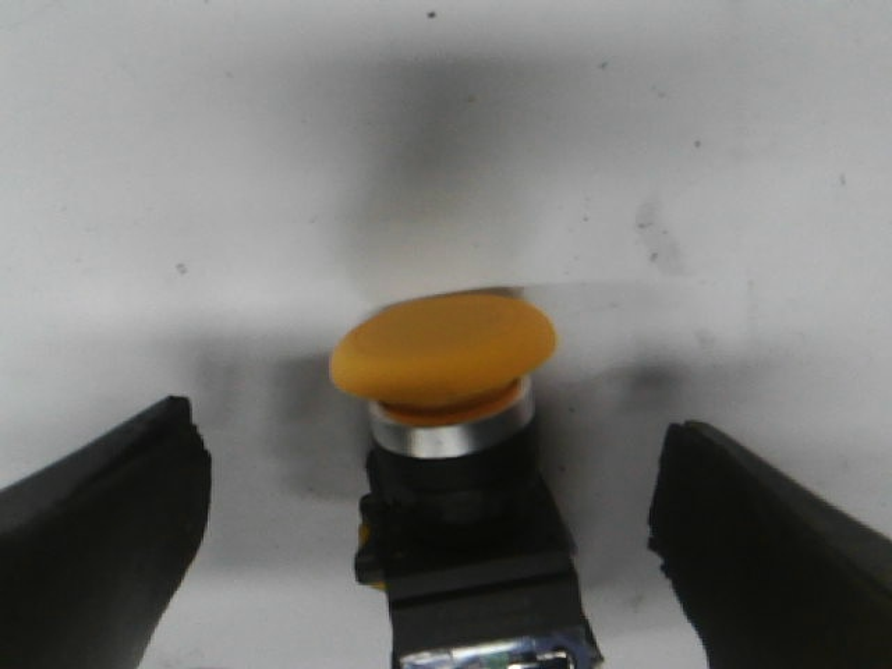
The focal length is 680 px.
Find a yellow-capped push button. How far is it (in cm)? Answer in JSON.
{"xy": [448, 354], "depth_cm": 10.5}
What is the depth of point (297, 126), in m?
0.125
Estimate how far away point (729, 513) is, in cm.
8.7
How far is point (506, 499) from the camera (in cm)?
11.2
